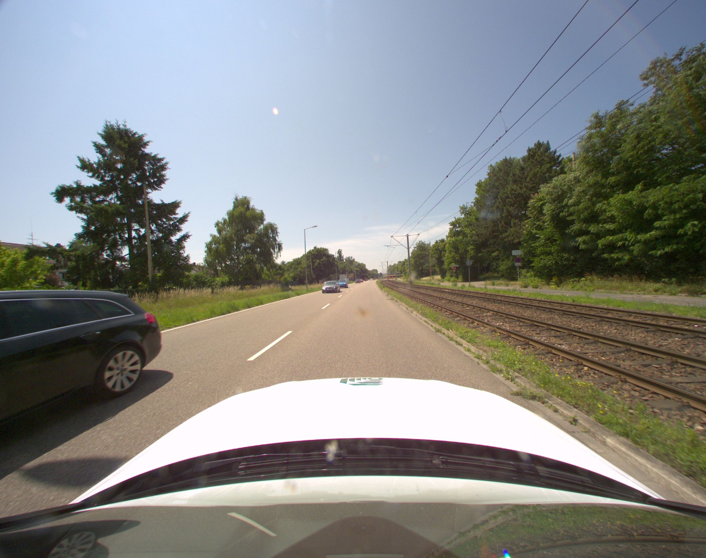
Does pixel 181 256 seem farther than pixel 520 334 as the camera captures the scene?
Yes

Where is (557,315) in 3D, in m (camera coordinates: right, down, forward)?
(6.67, 1.26, 8.82)

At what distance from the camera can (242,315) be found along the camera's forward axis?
11904 millimetres

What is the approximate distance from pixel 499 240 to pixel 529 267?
15.3ft

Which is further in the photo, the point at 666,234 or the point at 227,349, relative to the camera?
the point at 666,234

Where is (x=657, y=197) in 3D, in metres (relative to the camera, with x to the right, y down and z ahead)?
(15.20, -4.00, 13.39)

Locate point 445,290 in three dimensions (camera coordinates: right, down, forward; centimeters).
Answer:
(863, 123, 2615)

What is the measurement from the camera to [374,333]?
714cm

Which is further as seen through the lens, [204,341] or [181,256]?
[181,256]

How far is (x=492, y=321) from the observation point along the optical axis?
28.2ft

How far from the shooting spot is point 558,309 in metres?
9.77

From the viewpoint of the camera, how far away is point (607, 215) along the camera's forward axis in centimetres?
1729

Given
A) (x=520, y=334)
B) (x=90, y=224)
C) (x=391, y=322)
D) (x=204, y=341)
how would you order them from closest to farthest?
(x=520, y=334), (x=204, y=341), (x=391, y=322), (x=90, y=224)

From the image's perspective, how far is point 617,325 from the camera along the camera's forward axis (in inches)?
273

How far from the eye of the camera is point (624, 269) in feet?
57.9

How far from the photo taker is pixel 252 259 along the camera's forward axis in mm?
40589

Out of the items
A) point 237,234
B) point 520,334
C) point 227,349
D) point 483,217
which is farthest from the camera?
point 237,234

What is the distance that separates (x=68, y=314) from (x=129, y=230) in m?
29.9

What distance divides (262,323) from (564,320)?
32.2 feet

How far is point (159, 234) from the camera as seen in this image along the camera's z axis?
27.3 meters

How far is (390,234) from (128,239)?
2887cm

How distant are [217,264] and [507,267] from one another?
39.3 metres

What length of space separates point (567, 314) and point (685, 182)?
37.0 feet
